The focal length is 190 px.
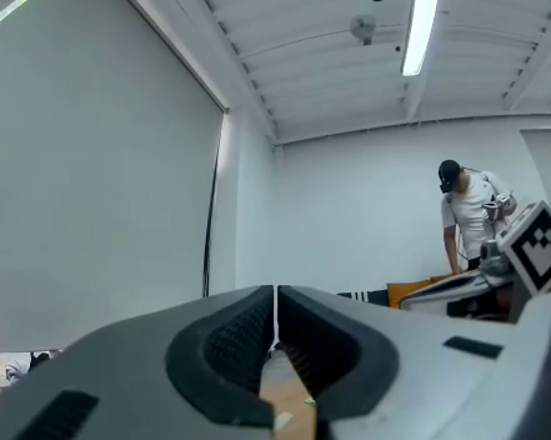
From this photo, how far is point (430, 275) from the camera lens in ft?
5.934

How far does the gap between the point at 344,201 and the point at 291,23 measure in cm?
199.2

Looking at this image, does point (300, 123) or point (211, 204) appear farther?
point (300, 123)

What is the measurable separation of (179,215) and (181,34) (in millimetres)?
1402

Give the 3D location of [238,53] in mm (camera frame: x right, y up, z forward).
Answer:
(-363, 1609, 1380)

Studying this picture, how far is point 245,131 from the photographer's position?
1.745 metres

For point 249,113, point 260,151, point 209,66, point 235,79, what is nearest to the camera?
point 209,66

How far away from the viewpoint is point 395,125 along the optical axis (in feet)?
7.286

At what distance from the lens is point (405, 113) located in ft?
6.607

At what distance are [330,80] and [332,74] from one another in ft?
0.291

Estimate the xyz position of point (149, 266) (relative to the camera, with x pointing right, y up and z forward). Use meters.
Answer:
(-0.718, -0.289, 0.963)

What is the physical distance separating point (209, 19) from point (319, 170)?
6.812ft

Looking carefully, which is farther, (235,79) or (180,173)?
(235,79)

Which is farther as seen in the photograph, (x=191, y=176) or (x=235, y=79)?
(x=235, y=79)

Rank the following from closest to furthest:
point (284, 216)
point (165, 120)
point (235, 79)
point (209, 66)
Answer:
point (165, 120)
point (209, 66)
point (235, 79)
point (284, 216)

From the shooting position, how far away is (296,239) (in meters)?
2.326

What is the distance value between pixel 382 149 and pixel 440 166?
4.009 feet

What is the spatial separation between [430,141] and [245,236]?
2711 mm

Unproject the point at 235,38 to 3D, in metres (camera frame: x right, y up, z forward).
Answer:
(-0.363, 1.645, 1.221)

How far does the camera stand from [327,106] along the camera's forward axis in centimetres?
213.7

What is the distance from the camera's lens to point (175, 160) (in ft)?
3.845

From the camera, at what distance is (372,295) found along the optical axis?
6.338 ft

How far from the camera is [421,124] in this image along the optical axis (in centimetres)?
210.5
